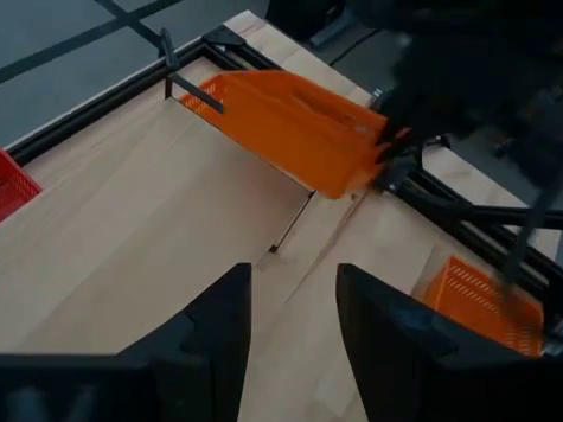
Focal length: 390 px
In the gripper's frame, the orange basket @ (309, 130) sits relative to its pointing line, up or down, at 1.3 centimeters up.
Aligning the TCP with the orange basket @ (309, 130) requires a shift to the right.
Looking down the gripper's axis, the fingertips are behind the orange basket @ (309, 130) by 23.6 centimeters.
